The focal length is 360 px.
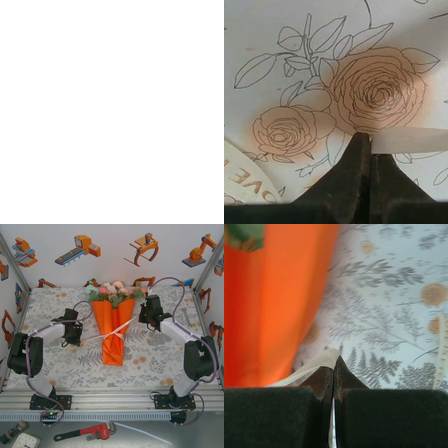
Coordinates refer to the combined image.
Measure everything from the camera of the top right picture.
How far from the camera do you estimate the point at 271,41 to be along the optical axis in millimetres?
132

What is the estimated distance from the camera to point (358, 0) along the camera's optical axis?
0.124 m

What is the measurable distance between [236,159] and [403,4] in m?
0.097

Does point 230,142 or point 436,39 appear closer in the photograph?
point 436,39

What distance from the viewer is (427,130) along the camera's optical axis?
0.156 meters

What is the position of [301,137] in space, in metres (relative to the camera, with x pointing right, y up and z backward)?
(-0.015, -0.011, -0.156)

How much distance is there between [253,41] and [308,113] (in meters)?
0.037

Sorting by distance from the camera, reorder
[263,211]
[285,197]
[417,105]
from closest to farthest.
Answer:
[263,211]
[417,105]
[285,197]

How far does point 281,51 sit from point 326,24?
20 mm

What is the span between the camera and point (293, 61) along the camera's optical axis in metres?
0.136

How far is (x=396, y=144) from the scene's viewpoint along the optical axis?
156 mm

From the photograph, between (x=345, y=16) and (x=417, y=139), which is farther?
(x=417, y=139)

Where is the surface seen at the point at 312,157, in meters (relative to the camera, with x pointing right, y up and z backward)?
(-0.010, -0.020, -0.162)

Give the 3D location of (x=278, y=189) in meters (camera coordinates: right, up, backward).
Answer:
(-0.027, -0.036, -0.172)

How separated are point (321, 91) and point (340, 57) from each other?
0.017 m

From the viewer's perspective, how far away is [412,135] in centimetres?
15.6

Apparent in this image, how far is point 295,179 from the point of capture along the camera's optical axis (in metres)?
0.169

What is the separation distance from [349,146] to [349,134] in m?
0.026

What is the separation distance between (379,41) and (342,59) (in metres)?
0.016

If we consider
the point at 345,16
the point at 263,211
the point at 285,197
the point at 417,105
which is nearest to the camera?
the point at 263,211

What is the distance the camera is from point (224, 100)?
14.4 cm

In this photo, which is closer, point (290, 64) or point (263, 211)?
point (263, 211)

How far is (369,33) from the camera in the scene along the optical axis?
0.131 metres
